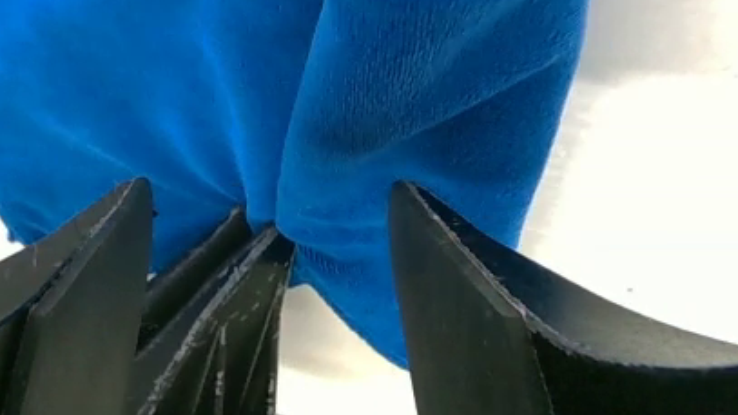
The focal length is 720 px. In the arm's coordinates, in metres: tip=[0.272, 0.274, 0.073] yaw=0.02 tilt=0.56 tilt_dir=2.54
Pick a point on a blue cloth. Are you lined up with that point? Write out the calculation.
Blue cloth: at (283, 19)
Going straight down, the gripper lands at: (318, 136)
Gap right in the image ≈ -0.018 m
Gap up in the image ≈ 0.020 m
Image right, in the arm's axes = (cos(yaw), sin(yaw)) = (cos(0.02), sin(0.02)) = (1.000, 0.020)
Image up, in the arm's axes = (-sin(yaw), cos(yaw)) = (-0.020, 1.000)
Move = gap right · image right + gap up · image up = -0.018 · (1.000, 0.020) + 0.020 · (-0.020, 1.000) = (-0.018, 0.020) m
New position = tip + move = (0.272, 0.274) + (-0.018, 0.020) = (0.254, 0.294) m
Length of the move = √((-0.018)² + 0.020²) = 0.027 m
Lined up (within 0.02 m)? 0.027 ≥ 0.02, so no
